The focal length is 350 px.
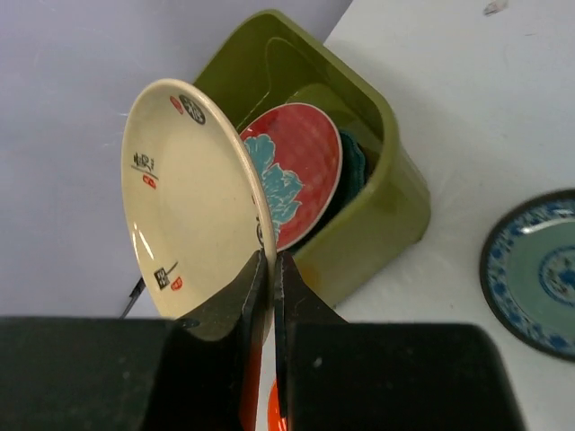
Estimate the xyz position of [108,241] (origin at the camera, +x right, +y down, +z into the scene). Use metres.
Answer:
(-0.342, 0.038, 0.667)

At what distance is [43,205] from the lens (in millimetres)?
572

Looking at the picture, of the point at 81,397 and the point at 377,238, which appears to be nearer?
the point at 81,397

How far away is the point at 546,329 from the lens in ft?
0.987

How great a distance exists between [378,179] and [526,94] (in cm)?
24.6

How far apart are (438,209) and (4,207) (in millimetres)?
632

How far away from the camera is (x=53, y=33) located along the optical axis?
0.468m

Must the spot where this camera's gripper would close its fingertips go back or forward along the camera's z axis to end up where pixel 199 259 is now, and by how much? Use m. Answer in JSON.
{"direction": "forward", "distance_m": 0.063}

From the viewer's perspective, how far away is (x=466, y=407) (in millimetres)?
29

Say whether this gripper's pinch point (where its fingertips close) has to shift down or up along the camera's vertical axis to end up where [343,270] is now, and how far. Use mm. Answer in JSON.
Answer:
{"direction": "down", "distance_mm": 34}

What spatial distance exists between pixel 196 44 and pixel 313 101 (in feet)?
0.693

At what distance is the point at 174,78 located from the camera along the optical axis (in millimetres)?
577

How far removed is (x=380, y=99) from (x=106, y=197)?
0.520 meters

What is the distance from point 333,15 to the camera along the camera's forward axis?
66.3 cm

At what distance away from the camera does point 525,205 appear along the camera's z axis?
333mm

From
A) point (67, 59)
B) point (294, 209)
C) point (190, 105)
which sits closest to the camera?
point (190, 105)

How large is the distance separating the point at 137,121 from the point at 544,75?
415mm

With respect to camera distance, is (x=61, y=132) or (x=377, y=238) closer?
(x=377, y=238)

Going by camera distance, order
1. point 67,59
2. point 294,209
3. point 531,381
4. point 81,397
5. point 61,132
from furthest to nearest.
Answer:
point 61,132, point 67,59, point 294,209, point 531,381, point 81,397

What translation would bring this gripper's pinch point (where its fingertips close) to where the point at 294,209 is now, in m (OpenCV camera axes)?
(0.014, -0.031, 0.288)

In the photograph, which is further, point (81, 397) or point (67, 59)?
point (67, 59)

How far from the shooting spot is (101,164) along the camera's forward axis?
58.8 centimetres

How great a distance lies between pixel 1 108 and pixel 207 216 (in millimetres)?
476

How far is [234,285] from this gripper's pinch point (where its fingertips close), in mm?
47

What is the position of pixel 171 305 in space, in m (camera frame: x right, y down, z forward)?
(-0.075, 0.055, 0.227)

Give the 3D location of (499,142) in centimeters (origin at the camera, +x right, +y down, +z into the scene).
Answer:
(23.2, -8.6, 38.3)

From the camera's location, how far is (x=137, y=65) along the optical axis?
21.22 inches
